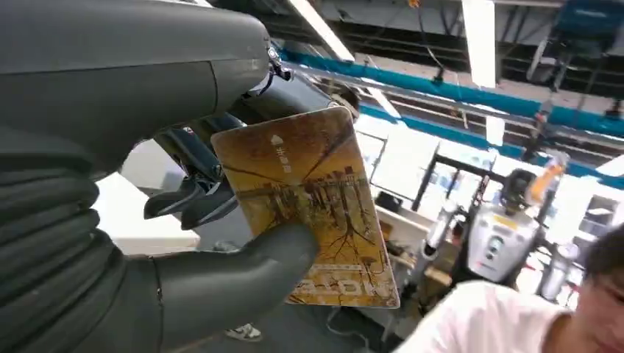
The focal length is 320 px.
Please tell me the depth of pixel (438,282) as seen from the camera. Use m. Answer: about 2.106 m
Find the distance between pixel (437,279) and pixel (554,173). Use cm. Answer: about 99.7 cm
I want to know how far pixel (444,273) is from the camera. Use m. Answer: about 2.285 m
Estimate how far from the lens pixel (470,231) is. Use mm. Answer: about 1658 mm
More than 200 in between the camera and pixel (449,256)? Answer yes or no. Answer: no
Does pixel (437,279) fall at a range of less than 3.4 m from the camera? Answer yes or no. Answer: yes
